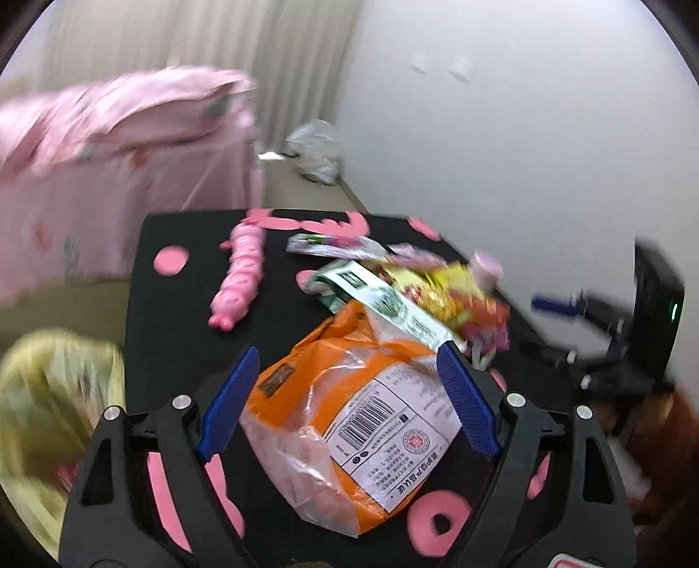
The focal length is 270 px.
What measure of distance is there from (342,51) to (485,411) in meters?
2.384

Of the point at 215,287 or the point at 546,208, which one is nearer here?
the point at 215,287

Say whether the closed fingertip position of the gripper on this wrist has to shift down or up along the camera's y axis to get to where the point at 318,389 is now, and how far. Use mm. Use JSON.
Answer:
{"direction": "down", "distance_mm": 33}

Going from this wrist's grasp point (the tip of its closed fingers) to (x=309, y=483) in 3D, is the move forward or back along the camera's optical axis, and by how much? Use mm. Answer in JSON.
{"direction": "back", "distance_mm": 27}

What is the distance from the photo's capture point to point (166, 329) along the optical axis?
0.615ft

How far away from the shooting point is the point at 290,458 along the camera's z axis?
11.2 cm

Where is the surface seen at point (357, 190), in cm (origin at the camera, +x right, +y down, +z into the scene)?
(7.1, -54.8, 160.3)

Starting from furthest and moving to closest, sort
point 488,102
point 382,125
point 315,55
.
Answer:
point 315,55
point 382,125
point 488,102

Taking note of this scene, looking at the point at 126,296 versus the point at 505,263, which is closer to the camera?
the point at 126,296

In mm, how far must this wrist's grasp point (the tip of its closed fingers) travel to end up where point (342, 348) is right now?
46

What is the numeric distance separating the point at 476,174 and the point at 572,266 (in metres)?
0.450

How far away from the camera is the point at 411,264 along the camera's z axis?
330mm

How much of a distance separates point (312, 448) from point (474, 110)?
1027 millimetres

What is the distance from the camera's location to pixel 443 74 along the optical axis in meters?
0.815

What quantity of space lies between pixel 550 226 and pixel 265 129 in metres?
2.063

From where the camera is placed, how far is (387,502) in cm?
9.8

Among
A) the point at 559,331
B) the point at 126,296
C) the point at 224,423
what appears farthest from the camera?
the point at 559,331

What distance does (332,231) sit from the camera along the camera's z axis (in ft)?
1.325

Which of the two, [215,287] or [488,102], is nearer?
[215,287]

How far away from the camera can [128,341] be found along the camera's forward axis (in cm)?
16.4

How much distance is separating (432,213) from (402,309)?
2.878ft

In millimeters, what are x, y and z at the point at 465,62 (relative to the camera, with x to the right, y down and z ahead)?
(454, -821, 690)

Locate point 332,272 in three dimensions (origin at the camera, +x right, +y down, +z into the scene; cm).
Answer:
(-1.4, -0.6, 26.6)

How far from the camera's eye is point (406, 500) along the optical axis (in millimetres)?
101

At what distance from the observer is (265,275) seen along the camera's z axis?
0.924 feet

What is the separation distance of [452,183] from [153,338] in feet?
3.284

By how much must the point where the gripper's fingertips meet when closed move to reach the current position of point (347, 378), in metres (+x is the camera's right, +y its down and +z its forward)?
(0.001, 0.025, 0.024)
